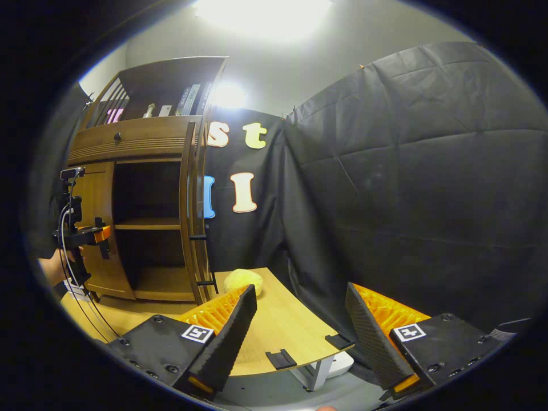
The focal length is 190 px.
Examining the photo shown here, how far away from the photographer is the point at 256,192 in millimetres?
1360

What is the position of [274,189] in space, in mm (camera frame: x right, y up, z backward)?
(5, 137, -1408)

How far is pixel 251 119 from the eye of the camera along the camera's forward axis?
1.388 metres

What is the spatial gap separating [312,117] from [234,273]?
108.2cm

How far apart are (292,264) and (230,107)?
1476 millimetres

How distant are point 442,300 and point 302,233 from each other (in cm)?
87.0

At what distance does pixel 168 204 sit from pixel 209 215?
0.483 m

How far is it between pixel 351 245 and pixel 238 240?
84.5cm

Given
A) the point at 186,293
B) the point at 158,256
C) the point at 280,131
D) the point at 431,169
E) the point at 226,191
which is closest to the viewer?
the point at 431,169

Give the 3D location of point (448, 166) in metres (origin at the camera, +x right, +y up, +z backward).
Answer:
(0.453, 0.124, -0.308)

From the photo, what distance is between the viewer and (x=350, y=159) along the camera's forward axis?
697mm

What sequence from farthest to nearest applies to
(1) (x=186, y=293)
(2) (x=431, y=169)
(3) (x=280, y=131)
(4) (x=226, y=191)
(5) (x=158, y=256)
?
(3) (x=280, y=131) → (4) (x=226, y=191) → (5) (x=158, y=256) → (1) (x=186, y=293) → (2) (x=431, y=169)

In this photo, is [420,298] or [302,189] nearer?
[420,298]

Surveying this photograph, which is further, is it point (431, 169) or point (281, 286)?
point (281, 286)

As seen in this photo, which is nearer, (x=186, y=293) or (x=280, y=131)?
(x=186, y=293)

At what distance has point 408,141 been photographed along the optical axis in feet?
1.399

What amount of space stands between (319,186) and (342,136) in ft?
1.038

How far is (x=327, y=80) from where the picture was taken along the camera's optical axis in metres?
1.491

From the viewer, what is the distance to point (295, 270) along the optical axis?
45.30 inches

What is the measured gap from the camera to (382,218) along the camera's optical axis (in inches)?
21.62

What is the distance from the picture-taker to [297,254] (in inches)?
43.77

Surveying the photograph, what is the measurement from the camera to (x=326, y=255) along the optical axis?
0.941 meters

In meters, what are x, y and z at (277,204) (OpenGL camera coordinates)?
(0.023, 0.012, -1.392)
